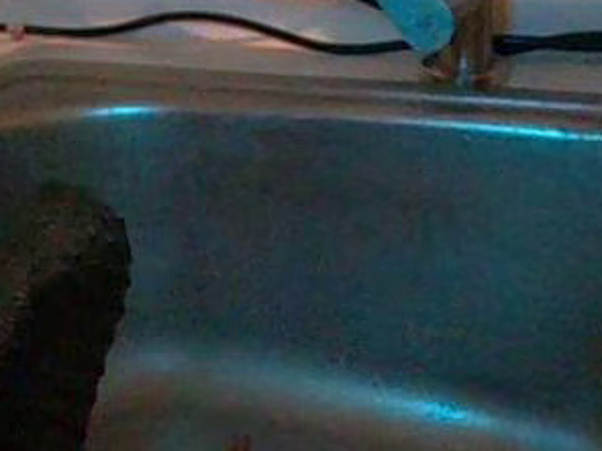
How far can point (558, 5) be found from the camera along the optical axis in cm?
42.0

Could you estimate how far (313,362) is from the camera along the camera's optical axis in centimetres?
45.0

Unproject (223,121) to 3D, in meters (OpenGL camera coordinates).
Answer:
(-0.040, 0.054, -0.418)

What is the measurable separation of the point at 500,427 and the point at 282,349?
12.2 centimetres

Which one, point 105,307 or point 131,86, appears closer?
point 105,307

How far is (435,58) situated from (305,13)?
101mm

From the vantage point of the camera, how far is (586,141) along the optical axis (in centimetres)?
35.1

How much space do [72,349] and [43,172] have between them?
0.36 metres

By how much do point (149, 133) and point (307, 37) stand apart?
0.361ft

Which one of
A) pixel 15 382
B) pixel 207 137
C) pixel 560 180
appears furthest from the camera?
pixel 207 137

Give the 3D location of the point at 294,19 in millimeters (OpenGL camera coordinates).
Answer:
(-4, 121, -469)

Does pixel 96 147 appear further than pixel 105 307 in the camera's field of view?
Yes

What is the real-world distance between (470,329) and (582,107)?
0.12 metres

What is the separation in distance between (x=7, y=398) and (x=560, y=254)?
1.098 ft

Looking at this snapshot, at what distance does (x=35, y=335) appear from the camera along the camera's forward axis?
7.5 centimetres

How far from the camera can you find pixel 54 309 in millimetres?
78

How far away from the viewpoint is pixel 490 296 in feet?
1.30

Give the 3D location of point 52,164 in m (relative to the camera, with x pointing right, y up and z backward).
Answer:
(-0.130, 0.033, -0.428)

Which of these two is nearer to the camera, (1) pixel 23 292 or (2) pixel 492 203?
(1) pixel 23 292

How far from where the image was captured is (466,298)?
0.40m

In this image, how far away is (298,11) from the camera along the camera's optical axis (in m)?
0.47

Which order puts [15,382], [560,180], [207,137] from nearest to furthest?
[15,382] < [560,180] < [207,137]

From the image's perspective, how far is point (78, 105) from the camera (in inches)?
17.00
